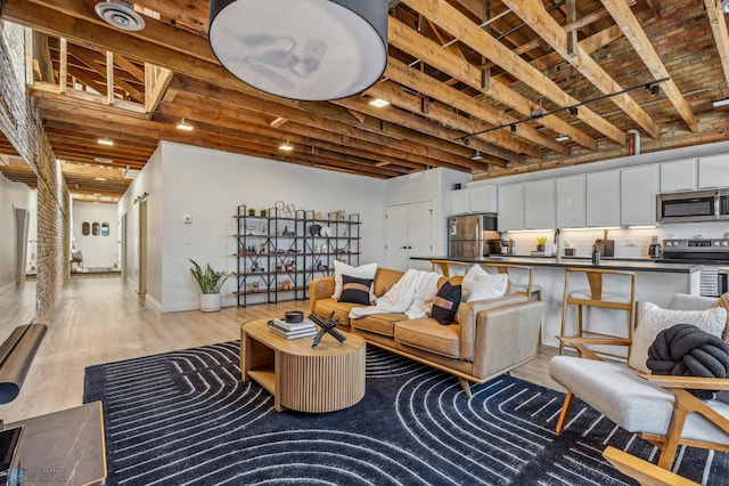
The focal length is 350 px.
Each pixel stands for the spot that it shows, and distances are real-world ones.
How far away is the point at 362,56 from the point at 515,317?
215cm

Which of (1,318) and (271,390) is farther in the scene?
(271,390)

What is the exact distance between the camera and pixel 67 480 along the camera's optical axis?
0.92 meters

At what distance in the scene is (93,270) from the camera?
13.4 m

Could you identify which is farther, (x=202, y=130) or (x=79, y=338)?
(x=202, y=130)

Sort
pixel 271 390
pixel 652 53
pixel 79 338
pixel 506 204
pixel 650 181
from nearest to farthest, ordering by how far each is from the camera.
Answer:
pixel 271 390, pixel 652 53, pixel 79 338, pixel 650 181, pixel 506 204

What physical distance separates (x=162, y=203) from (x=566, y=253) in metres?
6.82

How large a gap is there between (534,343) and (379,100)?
290 cm

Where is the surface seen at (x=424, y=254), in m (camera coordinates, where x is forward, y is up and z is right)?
(7.75, -0.26, 1.31)

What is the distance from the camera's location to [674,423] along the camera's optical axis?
1496 mm

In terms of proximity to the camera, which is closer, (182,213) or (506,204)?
(182,213)

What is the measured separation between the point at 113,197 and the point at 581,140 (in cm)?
1487

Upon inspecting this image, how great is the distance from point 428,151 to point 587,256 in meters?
3.27

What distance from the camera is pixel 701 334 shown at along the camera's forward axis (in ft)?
5.28

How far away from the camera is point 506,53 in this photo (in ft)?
10.4

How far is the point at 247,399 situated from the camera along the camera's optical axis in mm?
2498

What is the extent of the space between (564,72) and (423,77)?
6.65ft

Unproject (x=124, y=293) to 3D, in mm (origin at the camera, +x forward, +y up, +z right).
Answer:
(7645, -1097, -5188)

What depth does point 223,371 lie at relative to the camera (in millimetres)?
3023

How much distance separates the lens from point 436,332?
8.99ft

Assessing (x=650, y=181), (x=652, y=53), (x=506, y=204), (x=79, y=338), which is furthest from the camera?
(x=506, y=204)

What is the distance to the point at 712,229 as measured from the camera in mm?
4836

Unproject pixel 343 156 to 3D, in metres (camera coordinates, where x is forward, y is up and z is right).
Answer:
(7.02, 1.71, -0.42)
